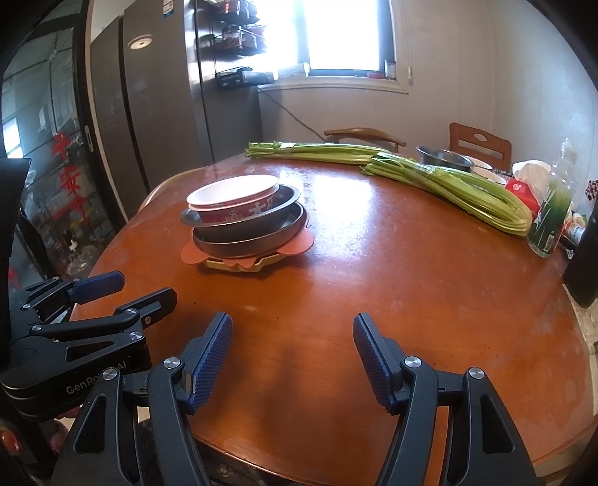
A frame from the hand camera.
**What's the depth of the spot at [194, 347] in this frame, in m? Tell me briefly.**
Roughly 0.084 meters from the viewpoint.

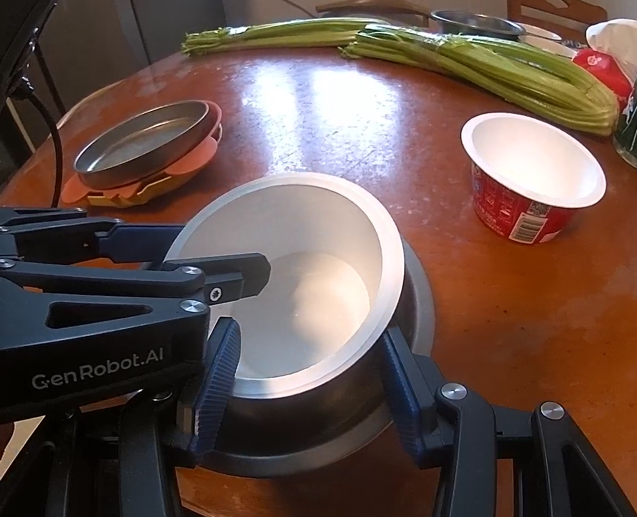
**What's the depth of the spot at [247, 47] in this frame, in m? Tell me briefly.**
Roughly 0.541 meters from the viewpoint.

